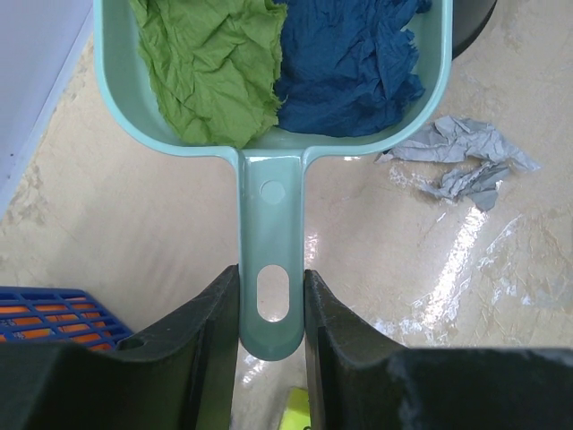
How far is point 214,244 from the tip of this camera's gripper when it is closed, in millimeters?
250

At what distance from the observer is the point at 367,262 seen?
0.36 m

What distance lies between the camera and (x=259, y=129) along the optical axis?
0.458 feet

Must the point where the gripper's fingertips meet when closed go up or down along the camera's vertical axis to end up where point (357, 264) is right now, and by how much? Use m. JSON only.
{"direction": "down", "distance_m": 0.024}

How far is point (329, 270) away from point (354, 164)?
11.6 centimetres

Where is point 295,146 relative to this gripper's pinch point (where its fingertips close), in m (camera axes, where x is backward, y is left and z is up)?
(0.000, -0.009, 0.055)

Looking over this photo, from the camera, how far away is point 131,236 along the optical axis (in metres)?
0.40

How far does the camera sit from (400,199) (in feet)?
1.19

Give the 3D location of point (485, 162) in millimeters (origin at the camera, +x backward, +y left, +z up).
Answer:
(-352, -197, 56)

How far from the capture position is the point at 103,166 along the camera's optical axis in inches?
16.37

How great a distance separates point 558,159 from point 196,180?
379mm

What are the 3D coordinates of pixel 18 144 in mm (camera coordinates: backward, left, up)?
(-441, 350, 93)

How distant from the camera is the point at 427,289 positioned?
13.80 inches

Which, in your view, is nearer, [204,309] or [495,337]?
[204,309]

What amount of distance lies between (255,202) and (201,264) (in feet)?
0.88

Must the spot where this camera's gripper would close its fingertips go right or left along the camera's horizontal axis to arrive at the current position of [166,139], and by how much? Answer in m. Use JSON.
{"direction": "left", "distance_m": 0.043}

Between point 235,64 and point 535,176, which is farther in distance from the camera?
point 535,176

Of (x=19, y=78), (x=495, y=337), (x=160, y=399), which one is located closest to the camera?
(x=160, y=399)

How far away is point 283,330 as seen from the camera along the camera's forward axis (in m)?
0.14

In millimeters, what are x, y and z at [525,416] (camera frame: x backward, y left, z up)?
(-30, -20, -17)

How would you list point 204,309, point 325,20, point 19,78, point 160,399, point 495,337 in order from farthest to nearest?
point 19,78 → point 495,337 → point 325,20 → point 204,309 → point 160,399

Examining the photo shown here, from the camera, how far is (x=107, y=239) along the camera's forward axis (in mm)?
405

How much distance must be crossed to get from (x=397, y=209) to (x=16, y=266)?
452 millimetres

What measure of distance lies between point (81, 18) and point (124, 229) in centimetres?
28.6

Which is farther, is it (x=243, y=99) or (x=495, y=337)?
(x=495, y=337)

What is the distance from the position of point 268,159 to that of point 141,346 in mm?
84

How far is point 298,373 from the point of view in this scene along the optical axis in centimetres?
35.9
